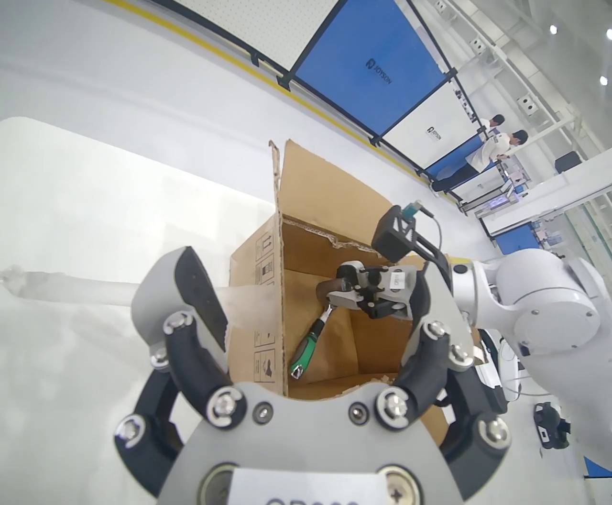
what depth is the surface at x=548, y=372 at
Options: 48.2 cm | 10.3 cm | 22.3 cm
22.3 cm
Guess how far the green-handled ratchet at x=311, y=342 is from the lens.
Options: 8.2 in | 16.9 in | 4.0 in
16.9 in
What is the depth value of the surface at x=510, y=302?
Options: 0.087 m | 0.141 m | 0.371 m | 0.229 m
0.229 m
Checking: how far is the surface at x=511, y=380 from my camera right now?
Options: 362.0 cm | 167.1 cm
167.1 cm
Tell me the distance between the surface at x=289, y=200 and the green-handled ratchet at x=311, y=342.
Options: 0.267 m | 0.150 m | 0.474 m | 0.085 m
0.267 m
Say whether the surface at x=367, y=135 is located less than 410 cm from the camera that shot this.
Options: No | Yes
Yes
